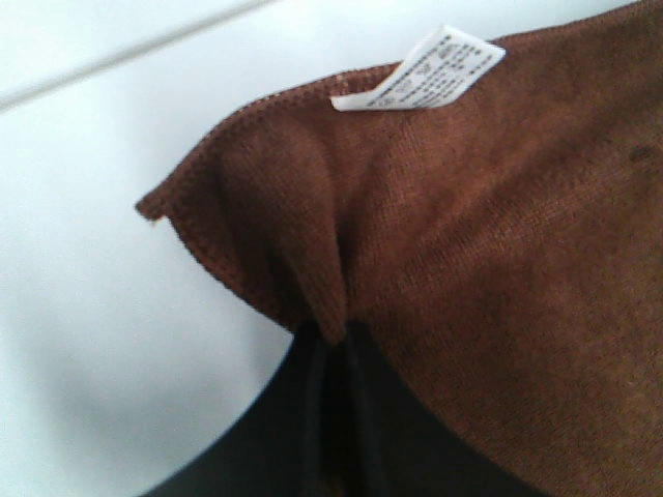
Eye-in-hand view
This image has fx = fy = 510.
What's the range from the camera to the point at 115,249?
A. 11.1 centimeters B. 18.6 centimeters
B

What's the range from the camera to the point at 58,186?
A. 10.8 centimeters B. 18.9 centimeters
B

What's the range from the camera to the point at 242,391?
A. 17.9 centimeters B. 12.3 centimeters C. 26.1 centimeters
A

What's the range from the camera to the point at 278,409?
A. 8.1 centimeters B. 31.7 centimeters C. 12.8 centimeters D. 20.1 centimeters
A

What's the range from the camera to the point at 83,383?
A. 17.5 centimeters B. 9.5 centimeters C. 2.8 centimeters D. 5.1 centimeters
A

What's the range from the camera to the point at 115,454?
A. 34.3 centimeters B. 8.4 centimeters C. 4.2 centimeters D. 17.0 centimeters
D

